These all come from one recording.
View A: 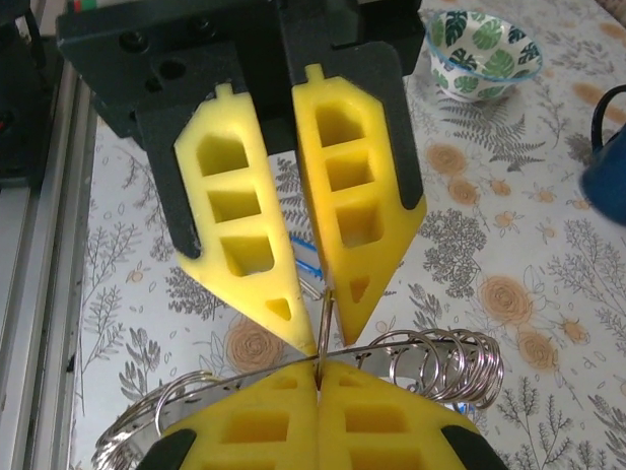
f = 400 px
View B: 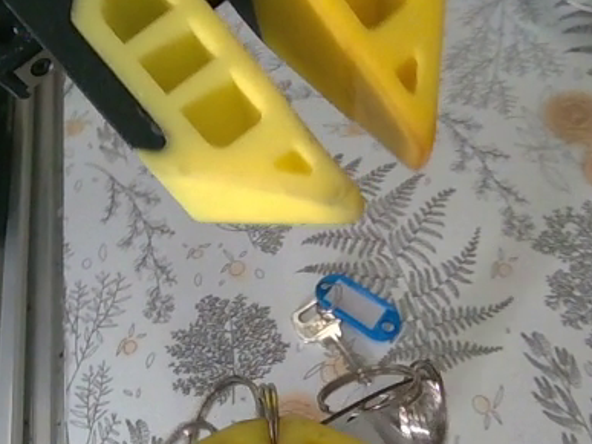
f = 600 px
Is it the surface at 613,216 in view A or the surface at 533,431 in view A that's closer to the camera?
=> the surface at 533,431 in view A
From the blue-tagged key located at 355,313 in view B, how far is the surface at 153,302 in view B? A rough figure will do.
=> 11 cm
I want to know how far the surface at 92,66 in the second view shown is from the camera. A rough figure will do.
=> 10 cm
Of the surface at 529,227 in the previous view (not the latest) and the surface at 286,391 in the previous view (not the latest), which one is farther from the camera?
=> the surface at 529,227 in the previous view (not the latest)
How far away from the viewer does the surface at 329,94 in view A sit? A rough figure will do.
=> 9 cm
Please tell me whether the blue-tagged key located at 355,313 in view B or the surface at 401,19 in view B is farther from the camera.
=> the blue-tagged key located at 355,313 in view B
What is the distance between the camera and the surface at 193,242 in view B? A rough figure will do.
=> 35 cm
